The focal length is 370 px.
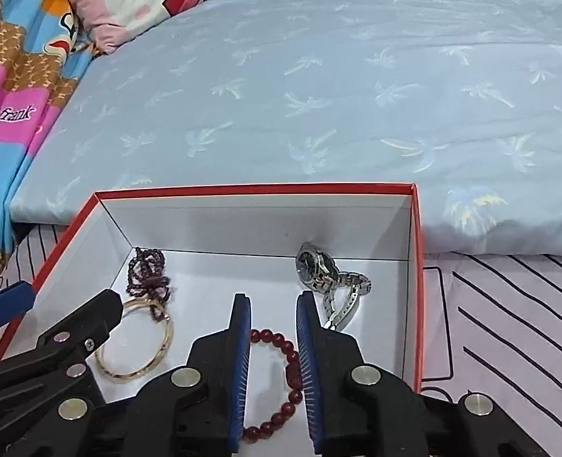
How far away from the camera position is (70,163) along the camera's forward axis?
353mm

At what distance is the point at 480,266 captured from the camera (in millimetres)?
211

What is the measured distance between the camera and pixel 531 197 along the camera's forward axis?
0.643 ft

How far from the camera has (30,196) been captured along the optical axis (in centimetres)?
33.1

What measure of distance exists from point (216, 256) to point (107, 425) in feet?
0.67

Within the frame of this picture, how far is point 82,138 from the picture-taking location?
386 millimetres

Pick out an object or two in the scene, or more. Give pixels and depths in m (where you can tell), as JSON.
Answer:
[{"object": "red bead bracelet", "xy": [278, 386]}, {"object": "dark purple bead string", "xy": [149, 273]}, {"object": "gold bangle", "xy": [136, 345]}, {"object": "steel watch", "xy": [328, 277], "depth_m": 0.224}]

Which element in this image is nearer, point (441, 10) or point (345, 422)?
point (345, 422)

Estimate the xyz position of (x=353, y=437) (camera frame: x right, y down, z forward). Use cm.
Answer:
(1.5, 4.3, 6.6)

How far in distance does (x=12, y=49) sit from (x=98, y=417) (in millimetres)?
660

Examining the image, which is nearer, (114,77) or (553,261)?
(553,261)

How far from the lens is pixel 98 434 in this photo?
0.06 meters

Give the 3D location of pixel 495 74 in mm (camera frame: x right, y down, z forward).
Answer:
(218, -152, 304)

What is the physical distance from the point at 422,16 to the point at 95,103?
0.49m

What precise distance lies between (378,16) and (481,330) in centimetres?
46.6

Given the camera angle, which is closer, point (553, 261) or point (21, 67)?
point (553, 261)

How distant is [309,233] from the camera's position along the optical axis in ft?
0.76

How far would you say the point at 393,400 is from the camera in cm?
7.0
